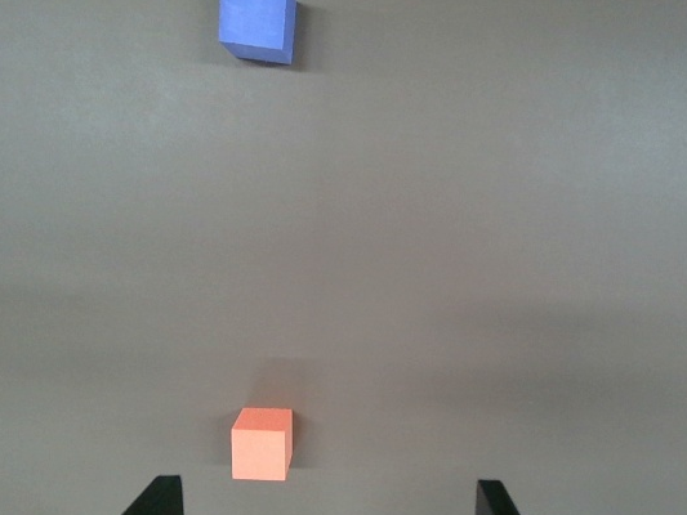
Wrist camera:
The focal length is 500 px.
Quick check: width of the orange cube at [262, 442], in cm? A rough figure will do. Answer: It's about 7 cm across.
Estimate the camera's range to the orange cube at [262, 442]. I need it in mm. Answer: Depth: 564 mm.
